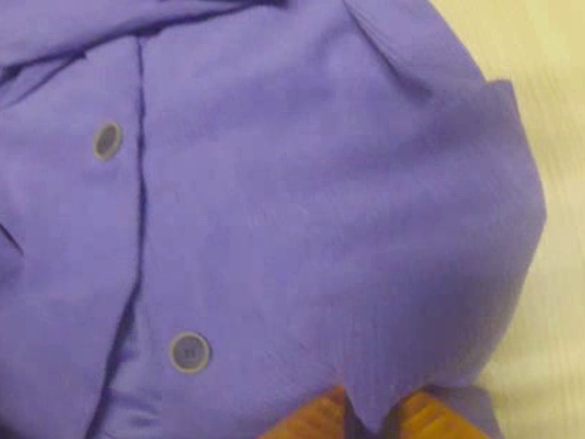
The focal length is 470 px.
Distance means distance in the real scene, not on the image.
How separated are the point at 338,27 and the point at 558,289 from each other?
166 mm

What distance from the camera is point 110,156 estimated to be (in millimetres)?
212

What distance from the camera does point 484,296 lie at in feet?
0.49

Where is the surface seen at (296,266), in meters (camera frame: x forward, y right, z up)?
(0.177, 0.001, -0.021)

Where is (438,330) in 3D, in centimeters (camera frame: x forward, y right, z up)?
(15.1, 5.0, -4.5)

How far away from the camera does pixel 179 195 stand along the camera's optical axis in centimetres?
20.1

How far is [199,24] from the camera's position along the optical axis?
22.0cm

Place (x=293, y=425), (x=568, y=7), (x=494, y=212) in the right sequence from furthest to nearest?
(x=568, y=7) > (x=494, y=212) > (x=293, y=425)

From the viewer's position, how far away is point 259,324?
0.571ft

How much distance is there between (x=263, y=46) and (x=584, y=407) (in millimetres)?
232

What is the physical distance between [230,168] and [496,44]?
5.51 inches

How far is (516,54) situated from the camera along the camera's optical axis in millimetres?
180

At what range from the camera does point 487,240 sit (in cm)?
15.3

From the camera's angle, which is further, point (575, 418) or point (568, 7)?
point (568, 7)

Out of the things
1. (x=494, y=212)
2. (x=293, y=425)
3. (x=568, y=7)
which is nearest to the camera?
(x=293, y=425)

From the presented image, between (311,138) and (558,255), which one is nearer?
(558,255)

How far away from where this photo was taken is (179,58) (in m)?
0.22

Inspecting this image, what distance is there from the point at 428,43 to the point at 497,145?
0.196 ft

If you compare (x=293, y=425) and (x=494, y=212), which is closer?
(x=293, y=425)

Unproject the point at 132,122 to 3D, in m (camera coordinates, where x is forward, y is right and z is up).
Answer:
(0.212, -0.081, 0.052)

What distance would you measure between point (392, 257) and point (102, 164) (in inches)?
5.85

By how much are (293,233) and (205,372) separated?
2.92 inches

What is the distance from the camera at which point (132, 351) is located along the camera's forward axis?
0.634 ft
